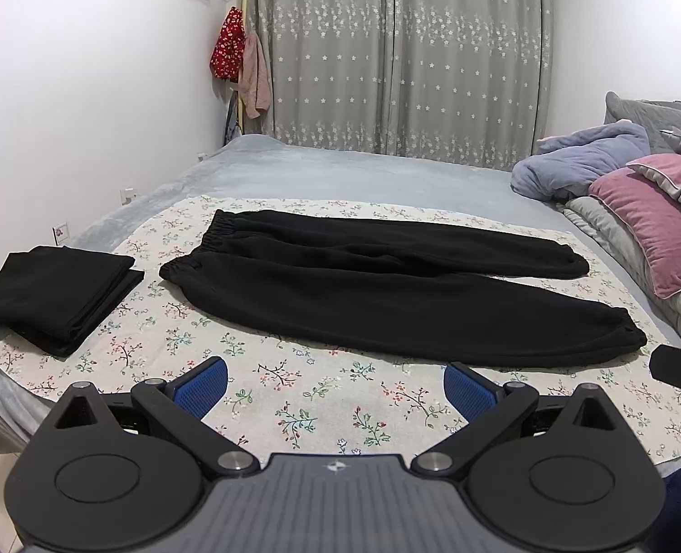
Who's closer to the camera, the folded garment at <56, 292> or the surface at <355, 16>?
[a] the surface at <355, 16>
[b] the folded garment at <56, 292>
[b]

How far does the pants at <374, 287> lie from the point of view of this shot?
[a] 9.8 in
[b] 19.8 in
[b]

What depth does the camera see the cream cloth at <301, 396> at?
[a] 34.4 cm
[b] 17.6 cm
[a]

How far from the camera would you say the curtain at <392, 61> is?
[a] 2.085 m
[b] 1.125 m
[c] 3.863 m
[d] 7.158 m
[a]

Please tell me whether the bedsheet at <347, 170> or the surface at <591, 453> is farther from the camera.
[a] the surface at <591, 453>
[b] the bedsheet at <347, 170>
[b]

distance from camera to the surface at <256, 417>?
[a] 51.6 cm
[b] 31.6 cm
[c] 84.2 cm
[b]

